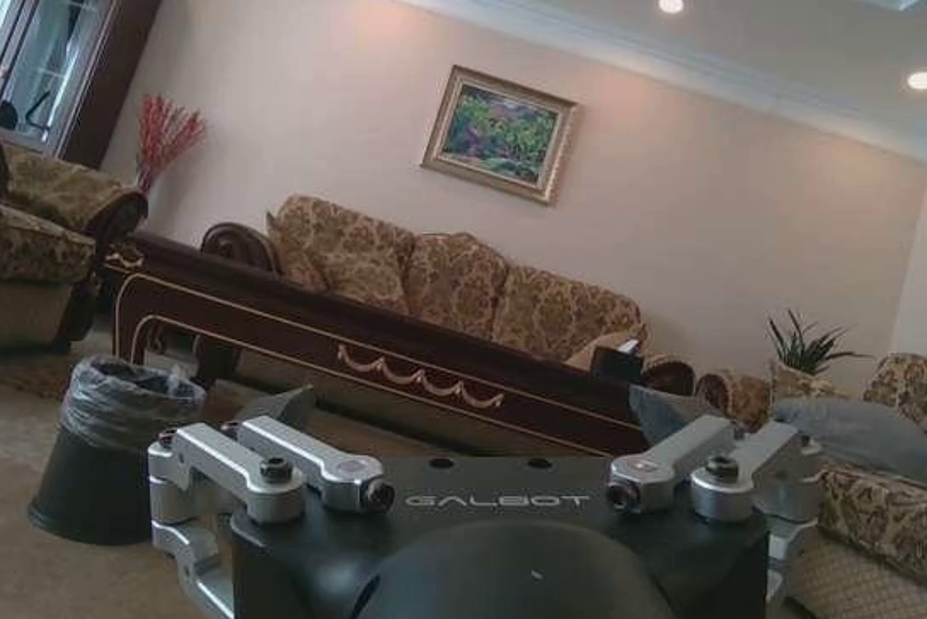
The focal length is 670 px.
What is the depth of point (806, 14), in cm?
336.1
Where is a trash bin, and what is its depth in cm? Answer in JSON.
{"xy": [92, 498], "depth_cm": 111.8}
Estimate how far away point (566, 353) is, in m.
3.43
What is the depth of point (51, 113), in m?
3.60
